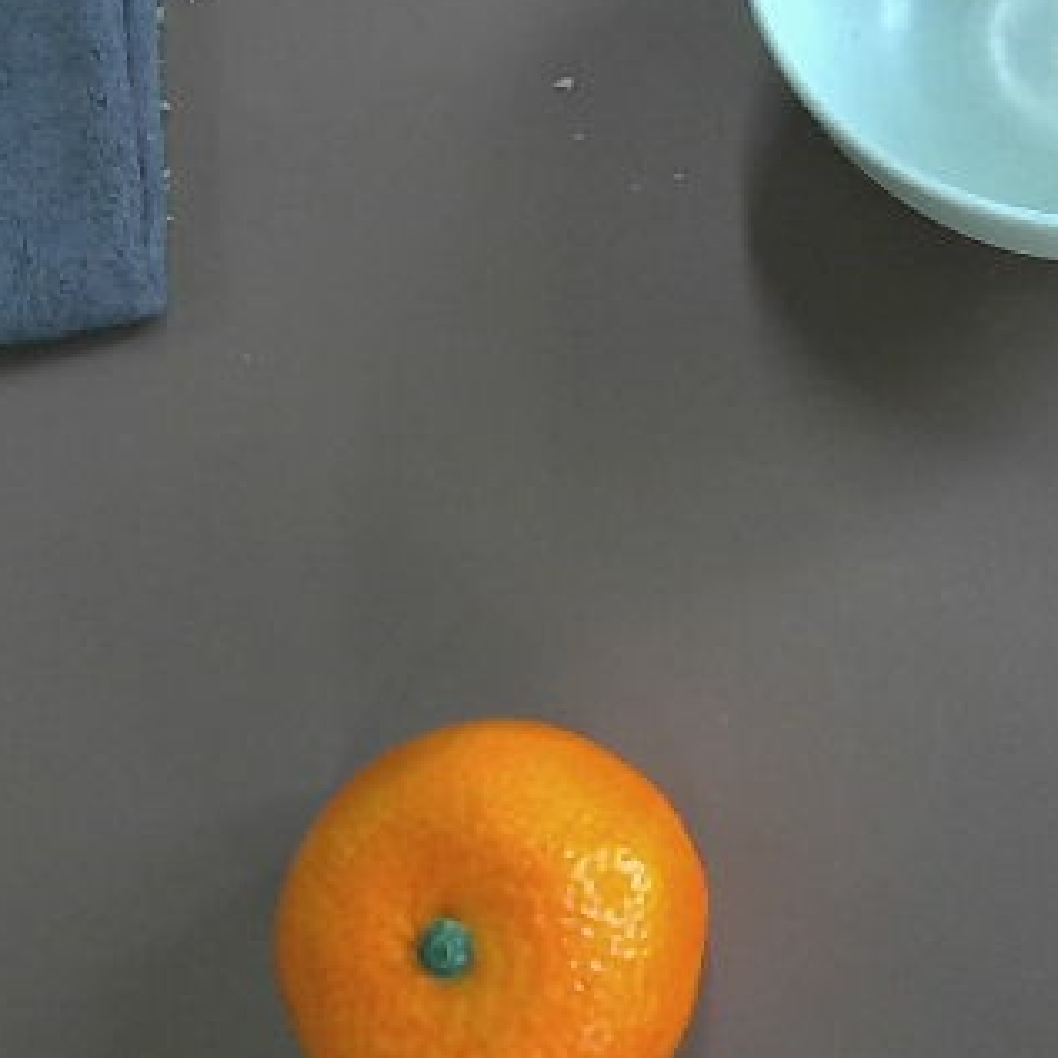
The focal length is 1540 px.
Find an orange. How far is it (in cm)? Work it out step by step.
Position in the image: (492, 899)
Endpoints: (298, 1035), (689, 840)
Apparent size = sqrt((689 - 298)^2 + (1035 - 840)^2) = 437 px
True size ≈ 7.0 cm
Distance = focal length * true size / apparent size = 1540 * 7.0 / 437 = 24.7 cm
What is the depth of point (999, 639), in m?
0.29
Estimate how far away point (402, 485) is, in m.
0.32
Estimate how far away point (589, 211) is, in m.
0.33
